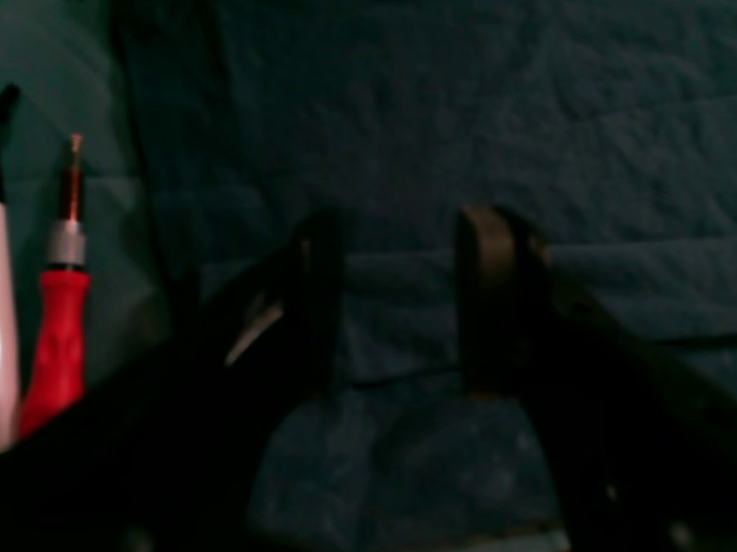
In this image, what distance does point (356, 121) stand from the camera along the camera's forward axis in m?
0.222

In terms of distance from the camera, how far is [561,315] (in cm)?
7.5

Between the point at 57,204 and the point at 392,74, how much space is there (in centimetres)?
16.5

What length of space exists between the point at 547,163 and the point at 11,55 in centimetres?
25.9

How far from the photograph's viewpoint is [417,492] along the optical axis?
0.630 ft

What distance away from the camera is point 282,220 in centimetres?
21.1

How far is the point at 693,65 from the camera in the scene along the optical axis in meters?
0.239

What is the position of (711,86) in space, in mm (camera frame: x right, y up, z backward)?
(199, 111, -237)

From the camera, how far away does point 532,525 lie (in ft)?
0.650

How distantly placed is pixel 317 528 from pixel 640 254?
0.656 feet

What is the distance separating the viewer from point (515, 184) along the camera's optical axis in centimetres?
22.0

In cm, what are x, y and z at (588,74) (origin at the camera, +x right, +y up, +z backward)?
(12.1, 11.1, -23.3)

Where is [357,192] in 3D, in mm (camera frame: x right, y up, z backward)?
(-5, 40, -216)

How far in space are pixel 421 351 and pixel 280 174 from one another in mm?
106

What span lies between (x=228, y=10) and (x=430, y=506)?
25.5 cm

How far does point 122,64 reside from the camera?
22.1cm

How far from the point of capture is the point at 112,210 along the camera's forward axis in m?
0.210

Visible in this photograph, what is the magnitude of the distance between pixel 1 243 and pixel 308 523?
170mm
